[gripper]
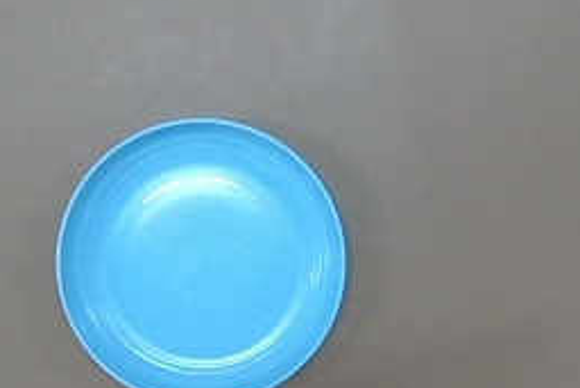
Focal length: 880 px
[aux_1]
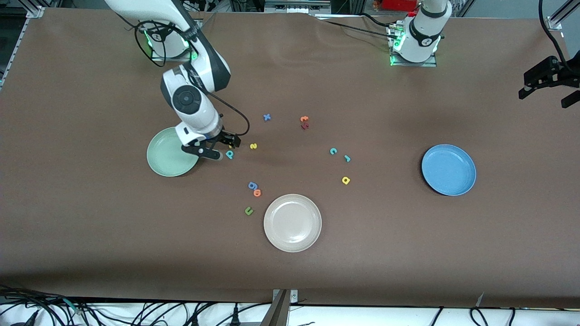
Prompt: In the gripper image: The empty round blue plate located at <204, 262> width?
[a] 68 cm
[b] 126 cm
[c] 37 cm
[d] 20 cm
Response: d

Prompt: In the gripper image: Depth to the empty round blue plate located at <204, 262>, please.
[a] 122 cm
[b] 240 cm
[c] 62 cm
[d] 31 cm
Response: c

